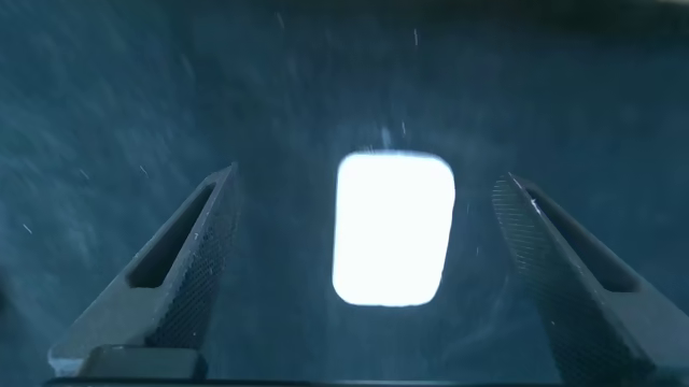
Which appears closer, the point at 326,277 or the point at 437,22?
the point at 437,22

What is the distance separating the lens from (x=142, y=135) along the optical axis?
0.175m

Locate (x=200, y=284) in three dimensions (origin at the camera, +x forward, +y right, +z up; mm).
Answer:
(88, -36, -22)

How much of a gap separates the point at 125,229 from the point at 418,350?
19.4cm

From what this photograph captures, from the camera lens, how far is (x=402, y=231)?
196mm

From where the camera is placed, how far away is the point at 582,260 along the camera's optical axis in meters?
0.085

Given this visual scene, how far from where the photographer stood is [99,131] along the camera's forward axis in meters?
0.174

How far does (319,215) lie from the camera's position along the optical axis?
0.194m

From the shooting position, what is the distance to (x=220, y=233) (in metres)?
0.103

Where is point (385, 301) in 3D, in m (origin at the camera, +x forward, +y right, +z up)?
(0.213, 0.027, -0.064)

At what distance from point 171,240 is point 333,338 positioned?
162mm

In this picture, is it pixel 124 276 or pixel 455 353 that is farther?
pixel 455 353

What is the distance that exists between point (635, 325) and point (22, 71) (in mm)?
243

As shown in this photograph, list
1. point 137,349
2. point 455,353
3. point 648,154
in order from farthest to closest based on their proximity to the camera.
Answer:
point 455,353 → point 648,154 → point 137,349

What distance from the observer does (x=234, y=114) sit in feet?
0.567

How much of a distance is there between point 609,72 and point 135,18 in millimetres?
229

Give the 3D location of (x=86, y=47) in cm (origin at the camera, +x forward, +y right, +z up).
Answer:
(15.9, -11.8, 6.9)

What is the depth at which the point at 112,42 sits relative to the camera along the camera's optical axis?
0.522 feet

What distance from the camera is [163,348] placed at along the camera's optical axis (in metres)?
0.063

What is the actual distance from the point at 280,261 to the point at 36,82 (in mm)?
149

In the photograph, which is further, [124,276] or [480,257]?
[480,257]

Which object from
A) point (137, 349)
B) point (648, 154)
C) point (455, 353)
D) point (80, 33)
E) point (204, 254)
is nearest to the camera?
point (137, 349)

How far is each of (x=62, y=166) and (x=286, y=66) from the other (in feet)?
0.420
